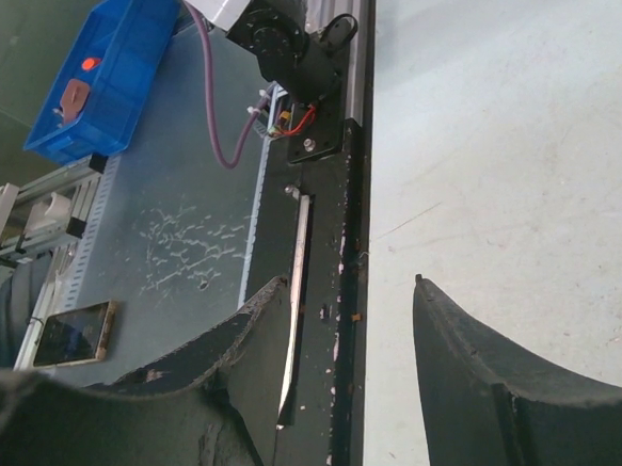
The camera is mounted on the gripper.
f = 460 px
Q1. Estimate how far from the lens pixel (256, 420) is. Answer in cm.
A1. 9.5 cm

Q2. Estimate how far from the lens pixel (469, 48) is. Answer in cm.
A2. 44.9 cm

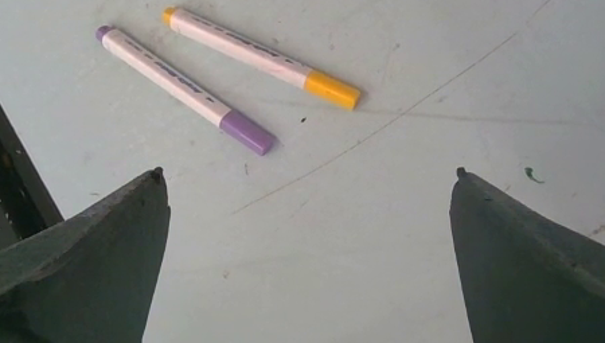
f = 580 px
Q3. Estimate how far from the lens pixel (188, 121) is. Answer in cm.
A3. 34.4 cm

Q4. Estimate how far from the lens pixel (129, 307) is. Answer in cm.
A4. 12.0 cm

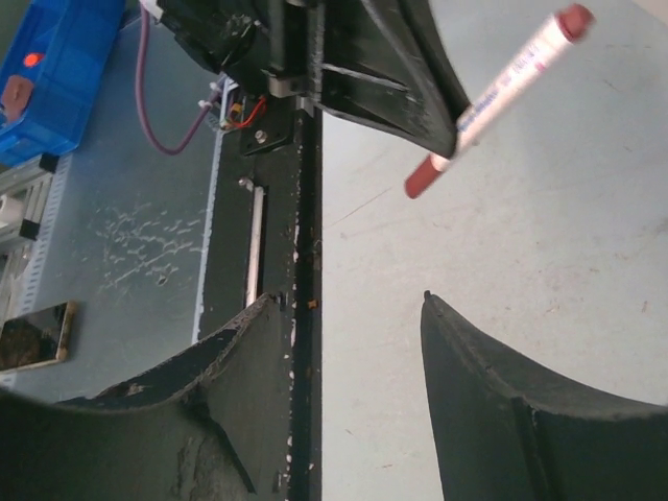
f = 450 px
Q5. Estimate how far from the lens pixel (16, 224) is. Answer in cm.
A5. 72.3 cm

Q6. Estimate how far from the lens pixel (557, 149) is. Answer in cm.
A6. 33.9 cm

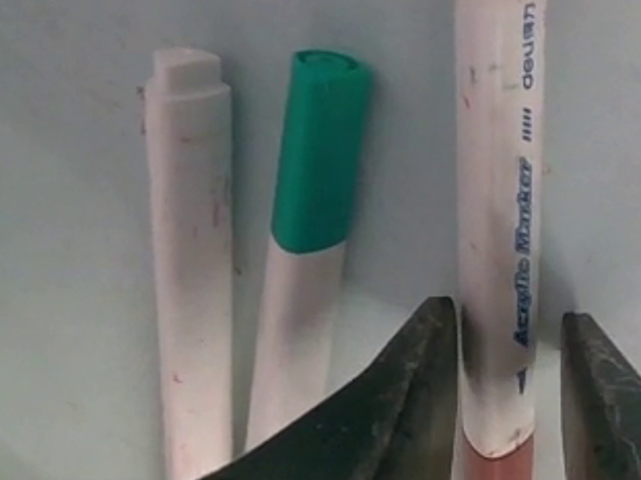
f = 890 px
Q7. Estimate how far from the lens pixel (545, 425) is. Answer in cm.
A7. 15.6 cm

Q8. Estimate how far from the lens pixel (120, 62) is. Answer in cm.
A8. 15.3 cm

